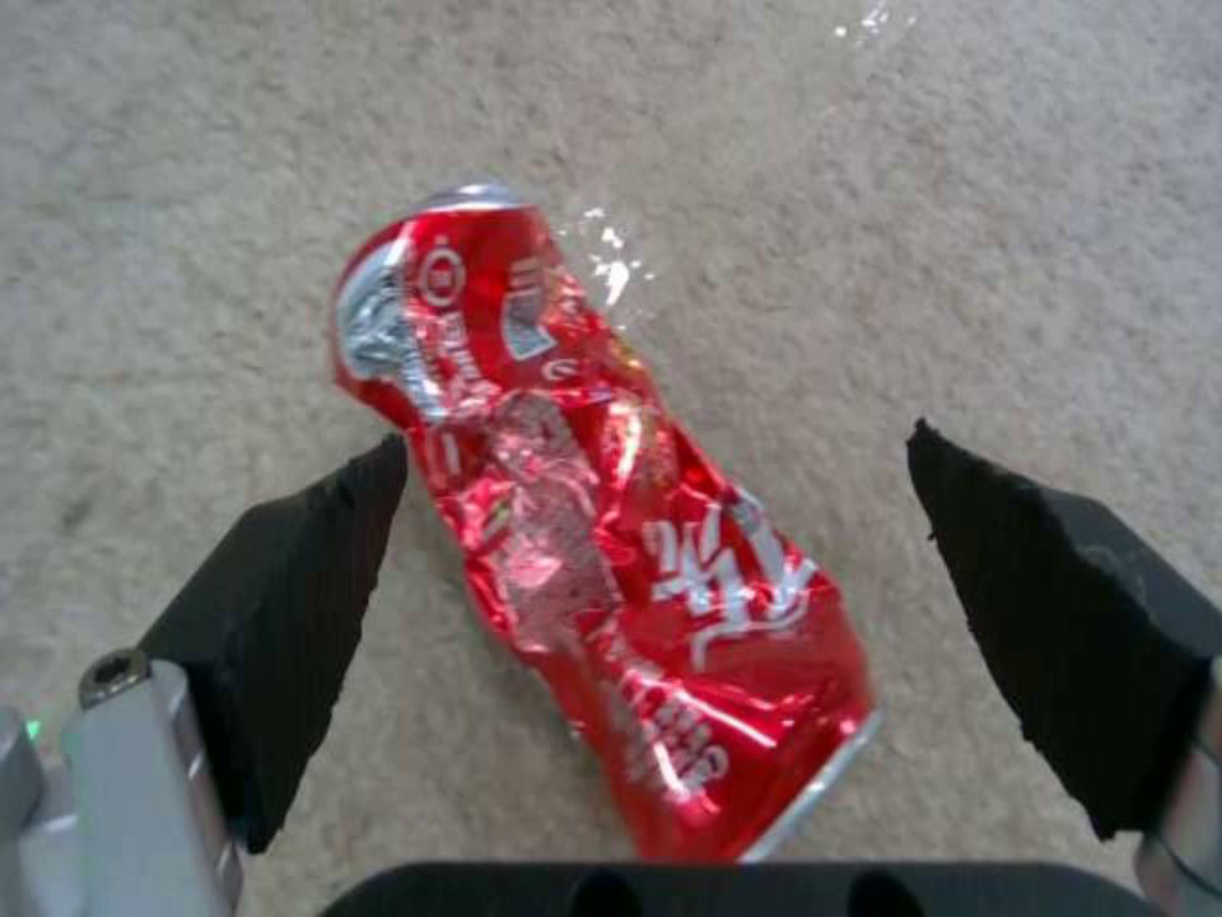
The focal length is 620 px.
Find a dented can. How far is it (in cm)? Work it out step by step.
Location: (597, 538)
Endpoints: (477, 607), (704, 454)
Span in pixels = sqrt((704 - 477)**2 + (607 - 454)**2) = 274 px
Physical span ~ 6.1 cm
Depth = focal length * physical span / span in pixels = 620 * 6.1 / 274 = 13.8 cm
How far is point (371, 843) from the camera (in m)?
0.142
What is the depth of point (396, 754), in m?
0.148
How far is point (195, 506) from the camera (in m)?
0.160
